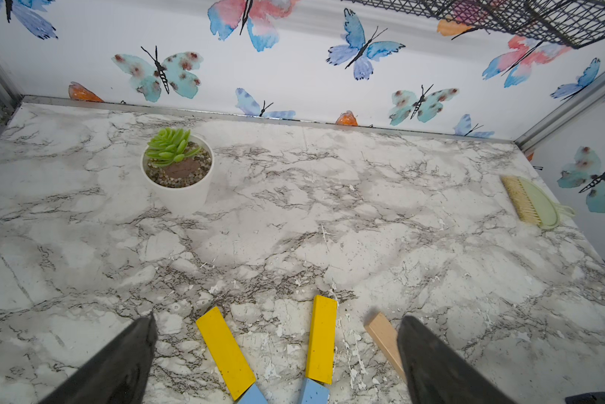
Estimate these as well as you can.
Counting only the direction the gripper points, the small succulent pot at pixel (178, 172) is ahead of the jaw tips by 234 millimeters.
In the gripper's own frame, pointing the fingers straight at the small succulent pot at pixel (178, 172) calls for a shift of 119 millimeters to the left and 46 millimeters down.
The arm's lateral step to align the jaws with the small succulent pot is 119 millimeters to the left.
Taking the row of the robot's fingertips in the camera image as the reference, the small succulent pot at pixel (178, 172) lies above it.
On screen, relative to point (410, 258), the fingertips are lower.
